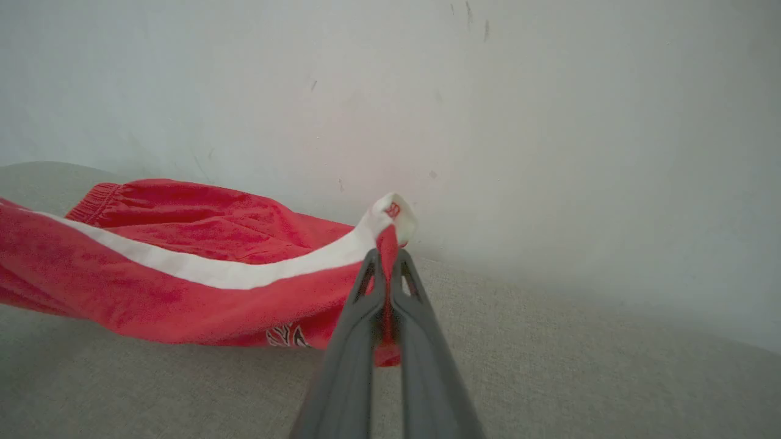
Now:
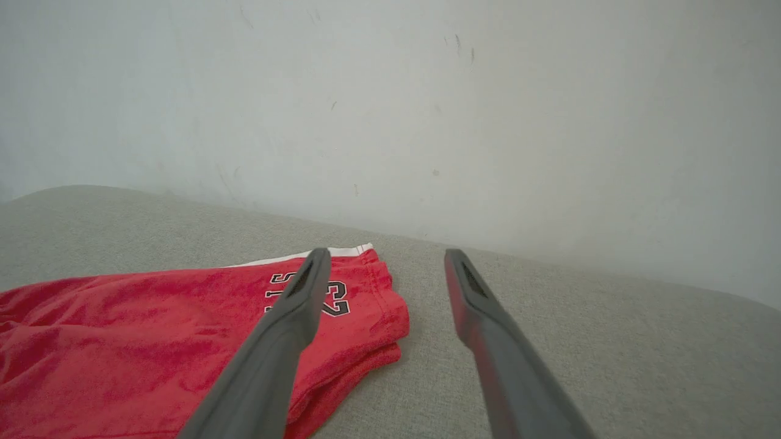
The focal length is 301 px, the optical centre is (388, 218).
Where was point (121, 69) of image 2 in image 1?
[82, 30]
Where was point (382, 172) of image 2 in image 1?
[369, 169]
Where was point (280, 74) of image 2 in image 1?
[250, 43]
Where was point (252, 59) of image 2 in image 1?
[217, 23]
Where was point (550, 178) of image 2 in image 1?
[570, 194]
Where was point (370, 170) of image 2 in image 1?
[355, 165]
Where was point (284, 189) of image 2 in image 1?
[261, 178]
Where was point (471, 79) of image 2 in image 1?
[482, 63]
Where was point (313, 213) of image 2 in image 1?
[294, 206]
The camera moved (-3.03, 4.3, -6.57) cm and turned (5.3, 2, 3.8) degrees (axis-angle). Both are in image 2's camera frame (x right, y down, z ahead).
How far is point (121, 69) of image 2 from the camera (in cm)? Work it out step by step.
In image 1: (82, 30)
Lens distortion: too large to triangulate
Estimated depth ~ 47.6 cm
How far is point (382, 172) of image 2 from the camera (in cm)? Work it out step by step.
In image 1: (369, 169)
Lens distortion: small
With the camera's turn undone = (369, 169) rotated by (-5.3, -2, -3.8) degrees = (356, 199)
Disparity in y = 199 - 172 = 27 px
Pixels from centre = 199 - 218 = -19 px
Depth = (focal length * move down - pixels from centre * move ahead) / disparity = (301 * 4.3 - (-19) * (-6.57)) / 27 = (1294.3 - 124.83) / 27 = 1169.47 / 27 = 43.3 cm
